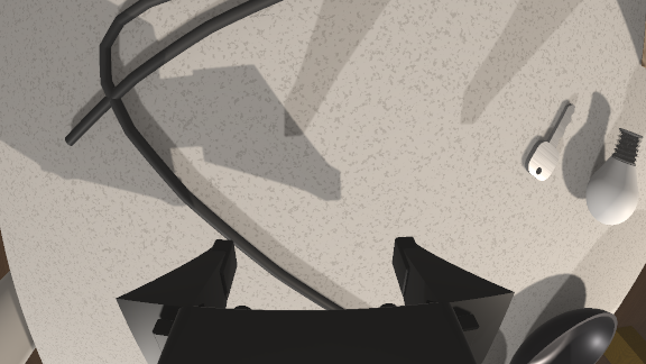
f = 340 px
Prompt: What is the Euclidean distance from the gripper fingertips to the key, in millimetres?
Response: From the end effector fingertips to the key it is 128 mm.

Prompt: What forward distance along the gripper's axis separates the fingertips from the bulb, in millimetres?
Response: Along where the gripper points, the separation between its tips and the bulb is 7 mm.

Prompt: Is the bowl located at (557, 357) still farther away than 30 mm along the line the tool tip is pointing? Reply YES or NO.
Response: NO.

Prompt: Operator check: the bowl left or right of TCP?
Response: With respect to the fingers, the bowl is located on the right.

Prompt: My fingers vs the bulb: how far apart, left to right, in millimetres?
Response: Laterally, the bulb lies away from the gripper tips by 160 mm to the right.

